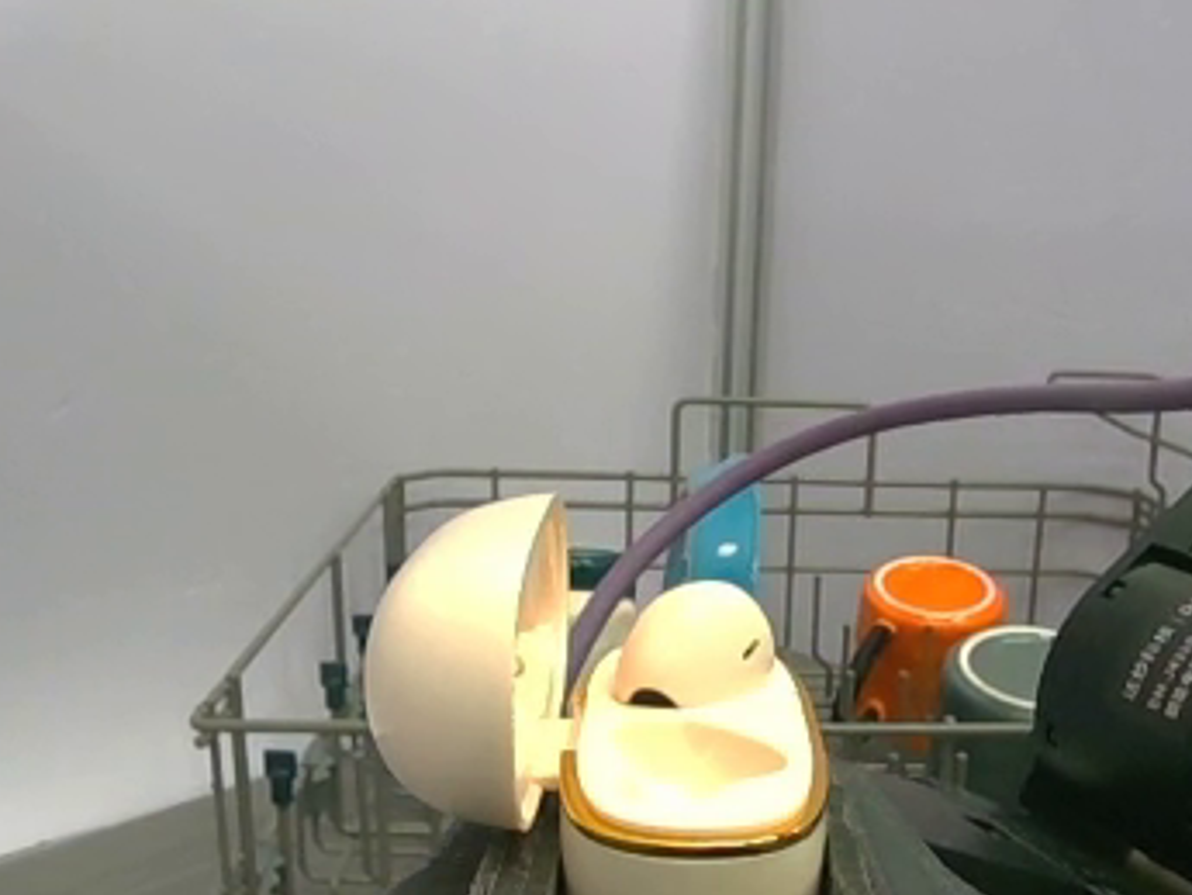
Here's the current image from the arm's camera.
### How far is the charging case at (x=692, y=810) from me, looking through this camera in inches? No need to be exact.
4

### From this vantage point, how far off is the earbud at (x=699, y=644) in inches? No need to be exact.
5

